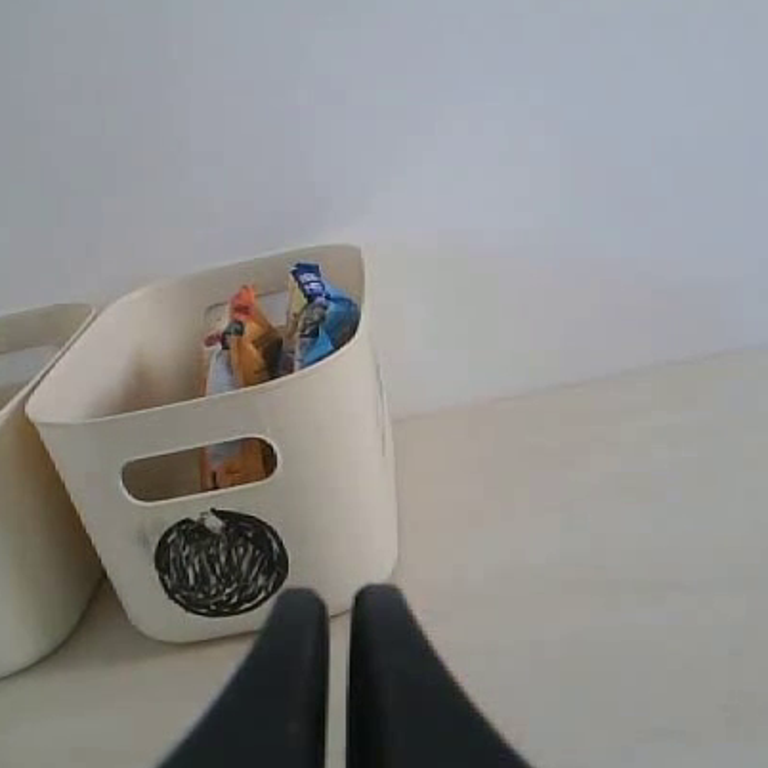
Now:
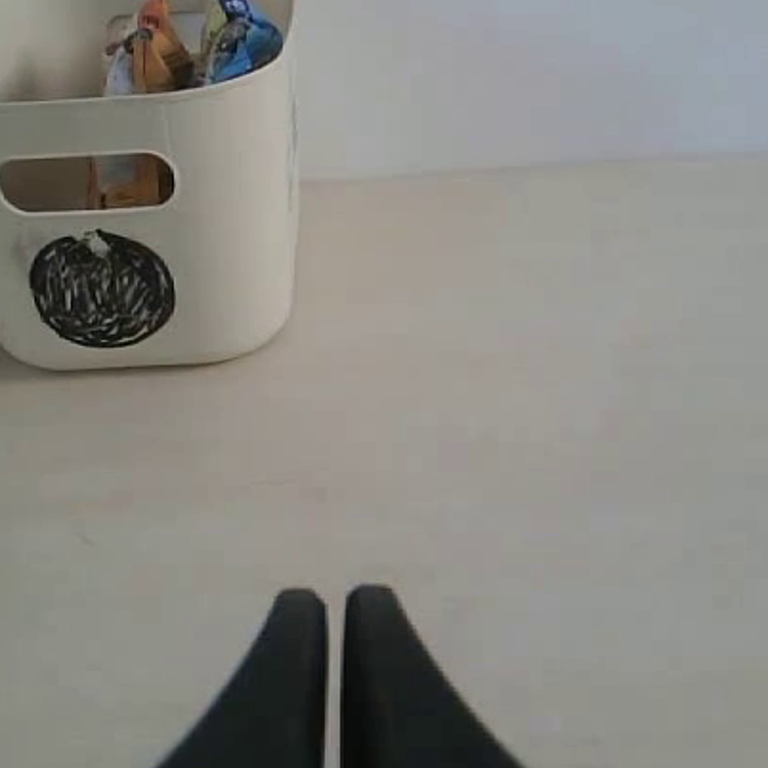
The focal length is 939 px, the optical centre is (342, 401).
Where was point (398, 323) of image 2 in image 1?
[505, 554]
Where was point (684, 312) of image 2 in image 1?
out of view
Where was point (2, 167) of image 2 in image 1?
[125, 466]
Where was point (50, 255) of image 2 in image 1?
[171, 537]
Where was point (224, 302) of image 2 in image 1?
[334, 559]
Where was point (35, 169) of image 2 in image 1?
[153, 463]
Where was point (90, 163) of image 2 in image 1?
[201, 452]
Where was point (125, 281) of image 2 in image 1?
[240, 552]
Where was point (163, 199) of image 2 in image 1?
[268, 473]
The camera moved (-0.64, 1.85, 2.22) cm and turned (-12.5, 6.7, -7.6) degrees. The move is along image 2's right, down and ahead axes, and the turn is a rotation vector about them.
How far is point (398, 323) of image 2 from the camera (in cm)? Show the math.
In image 1: (505, 554)
Lens distortion: small
Without the rotation = (505, 554) rotated by (12.5, -6.7, 7.6) degrees = (385, 360)
Parallax in y = 360 - 323 = 37 px
Pixels from centre = 360 - 401 = -41 px
Depth = (focal length · move down - pixels from centre · move ahead) / parallax = (939 · 1.85 - (-41) · 2.22) / 37 = (1737.15 - (-91.02)) / 37 = 1828.17 / 37 = 49.4 cm
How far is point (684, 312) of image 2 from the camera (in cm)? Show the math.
In image 1: out of view, so can't triangulate
Estimated depth ≈ 49.7 cm
